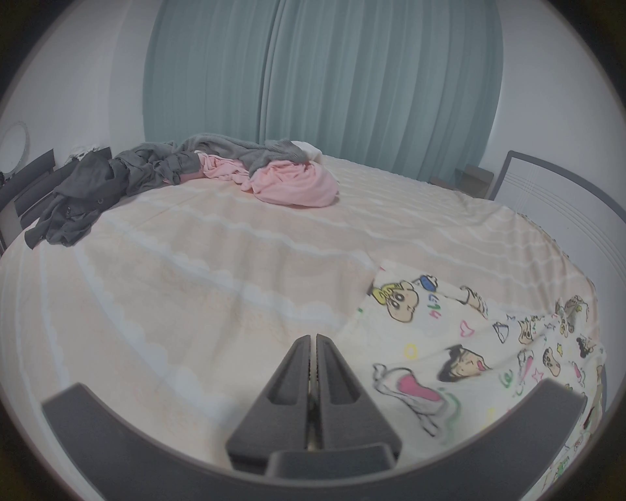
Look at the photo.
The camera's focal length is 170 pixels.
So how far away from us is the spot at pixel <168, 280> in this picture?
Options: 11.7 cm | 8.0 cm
11.7 cm
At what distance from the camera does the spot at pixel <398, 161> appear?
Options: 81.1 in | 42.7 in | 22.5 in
42.7 in
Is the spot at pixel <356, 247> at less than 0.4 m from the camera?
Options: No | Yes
Yes
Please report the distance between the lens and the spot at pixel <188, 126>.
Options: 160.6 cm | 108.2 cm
108.2 cm
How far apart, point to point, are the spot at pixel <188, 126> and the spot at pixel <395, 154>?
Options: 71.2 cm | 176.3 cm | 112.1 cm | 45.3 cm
176.3 cm
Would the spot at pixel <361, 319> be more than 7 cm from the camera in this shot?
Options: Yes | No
Yes
